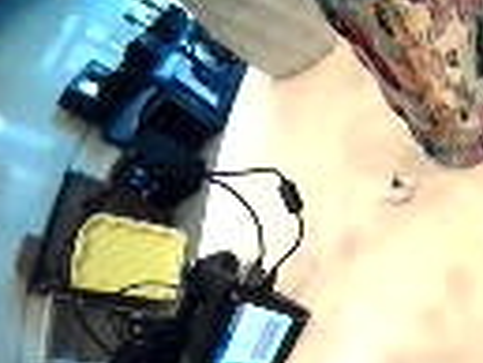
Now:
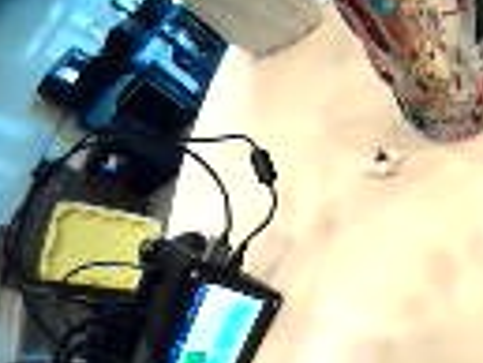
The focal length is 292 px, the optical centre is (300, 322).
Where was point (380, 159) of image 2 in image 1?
[395, 185]
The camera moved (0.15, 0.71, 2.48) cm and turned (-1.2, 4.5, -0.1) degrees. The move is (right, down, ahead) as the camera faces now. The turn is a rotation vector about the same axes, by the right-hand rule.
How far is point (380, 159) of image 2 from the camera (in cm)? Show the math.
In image 1: (395, 185)
Lens distortion: too large to triangulate
Estimated depth ≈ 21.0 cm
